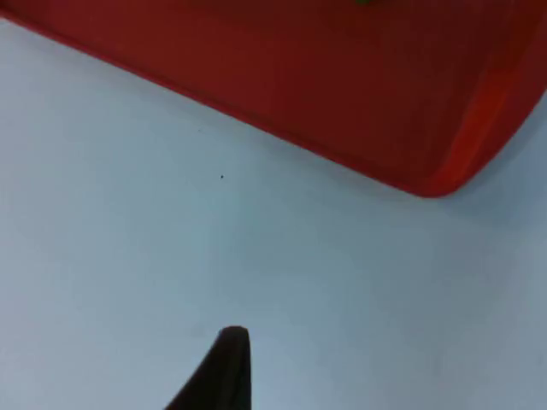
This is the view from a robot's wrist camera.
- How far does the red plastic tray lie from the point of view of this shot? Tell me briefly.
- Estimated at 33.9cm.
